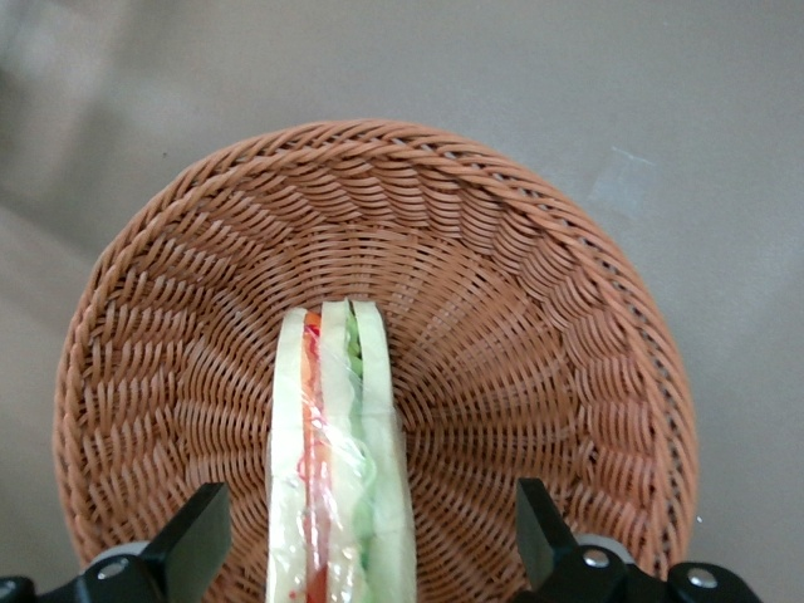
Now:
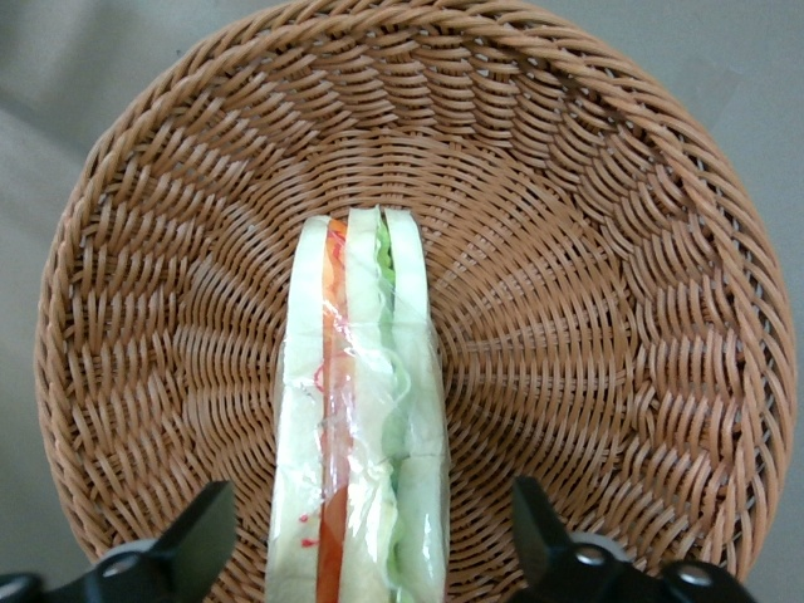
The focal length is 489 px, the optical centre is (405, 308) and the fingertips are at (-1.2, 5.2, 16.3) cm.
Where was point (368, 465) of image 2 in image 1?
[342, 546]
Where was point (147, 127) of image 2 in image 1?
[143, 243]
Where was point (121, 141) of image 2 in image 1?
[121, 256]
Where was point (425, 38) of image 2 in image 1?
[378, 162]
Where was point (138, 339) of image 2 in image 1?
[143, 417]
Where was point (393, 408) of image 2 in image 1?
[362, 494]
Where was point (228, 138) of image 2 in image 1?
[213, 241]
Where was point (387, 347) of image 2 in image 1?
[356, 437]
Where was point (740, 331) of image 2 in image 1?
[649, 404]
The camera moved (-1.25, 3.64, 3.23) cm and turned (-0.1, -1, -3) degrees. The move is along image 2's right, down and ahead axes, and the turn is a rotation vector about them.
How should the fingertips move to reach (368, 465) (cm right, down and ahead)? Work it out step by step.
Same point in image 1: (342, 546)
Lens distortion: small
Corrected for the turn = (342, 546) rotated by (0.1, 1, 3) degrees = (338, 541)
Shift in y = 541 − 465 = 76 px
Pixels from centre = 541 − 308 = 233 px
Depth = (focal length × move down − pixels from centre × move ahead) / shift = (489 × 3.64 − 233 × 3.23) / 76 = (1779.96 − 752.59) / 76 = 1027.37 / 76 = 13.5 cm
Right of the camera = (x − centre x) × depth / focal length = (368 − 405) × 13.5 / 489 = -1.0 cm
Down from the camera = (y − centre y) × depth / focal length = (465 − 308) × 13.5 / 489 = 4.3 cm
From the fingertips = (right, down, depth) − fingertips = (-1.0, 4.3, 13.5) − (-1.2, 5.2, 16.3) = (0.2, -0.9, -2.8) cm
Is that point where the fingertips would close? maybe
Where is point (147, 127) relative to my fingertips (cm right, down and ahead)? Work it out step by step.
Same point in image 1: (143, 243)
Lens distortion: small
Corrected for the turn = (143, 243) rotated by (0.1, 1, 3) degrees = (158, 229)
Shift in y = 229 − 127 = 102 px
Pixels from centre = 229 − 308 = -79 px
Depth = (focal length × move down − pixels from centre × move ahead) / shift = (489 × 3.64 − (-79) × 3.23) / 102 = (1779.96 − (-255.17)) / 102 = 2035.13 / 102 = 20.0 cm
Right of the camera ≈ -10.7 cm
Down from the camera ≈ -7.5 cm
From the fingertips = (right, down, depth) − fingertips = (-10.7, -7.5, 20.0) − (-1.2, 5.2, 16.3) = (-9.5, -12.7, 3.7) cm
Is that point where the fingertips would close? no
